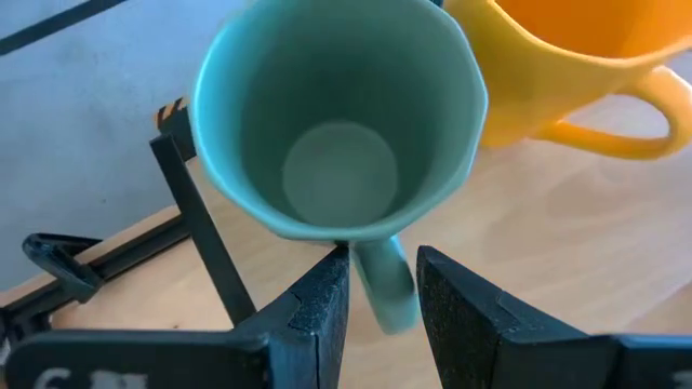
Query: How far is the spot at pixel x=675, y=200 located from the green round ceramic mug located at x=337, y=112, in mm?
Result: The spot at pixel x=675, y=200 and the green round ceramic mug located at x=337, y=112 are 199 millimeters apart.
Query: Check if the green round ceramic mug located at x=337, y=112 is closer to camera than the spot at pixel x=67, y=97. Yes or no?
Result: yes
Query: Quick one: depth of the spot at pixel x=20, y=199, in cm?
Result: The range from the camera to the spot at pixel x=20, y=199 is 116.2 centimeters.
